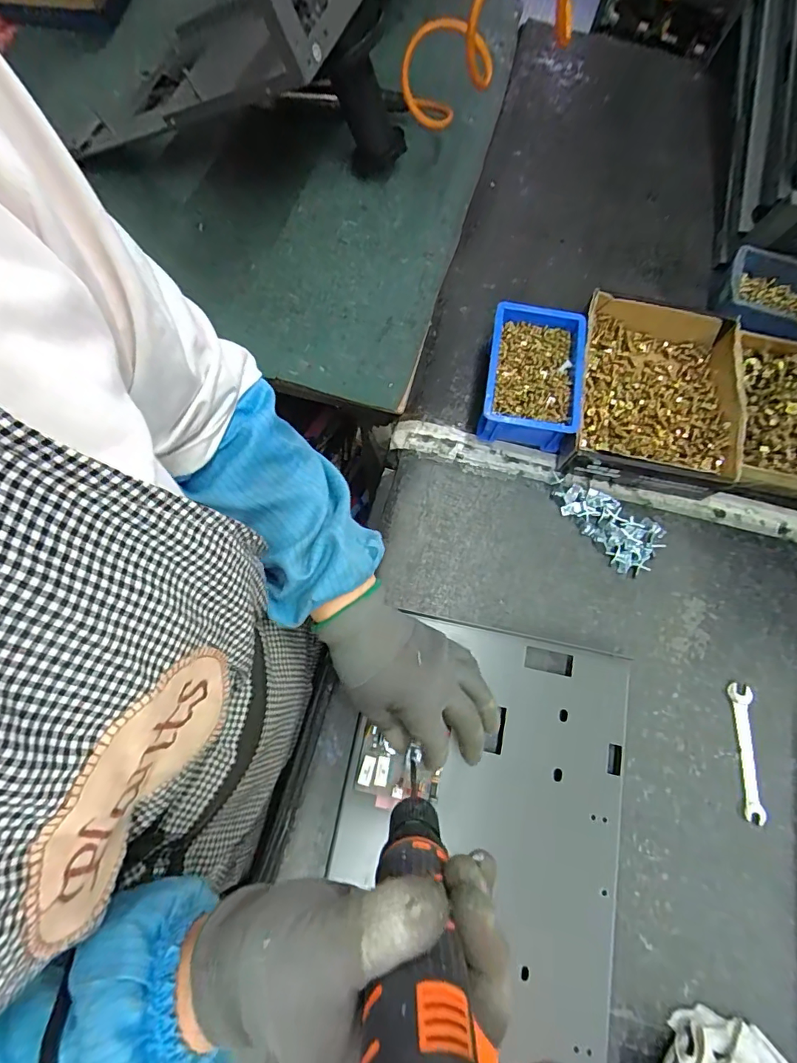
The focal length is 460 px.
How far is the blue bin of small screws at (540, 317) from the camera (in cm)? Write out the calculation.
Edge pixels: (547, 307), (525, 446)
Actual span across the view ≈ 15.2 cm
Span in the image = √((547 − 525)² + (446 − 307)²) = 141 px
Depth = focal length × actual span ÷ span in the image = 460 × 15.2 ÷ 141 = 49.6 cm
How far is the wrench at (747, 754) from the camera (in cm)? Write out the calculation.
Edge pixels: (738, 683), (758, 826)
Actual span across the view ≈ 13.7 cm
Span in the image = √((758 − 738)² + (826 − 683)²) = 144 px
Depth = focal length × actual span ÷ span in the image = 460 × 13.7 ÷ 144 = 43.8 cm
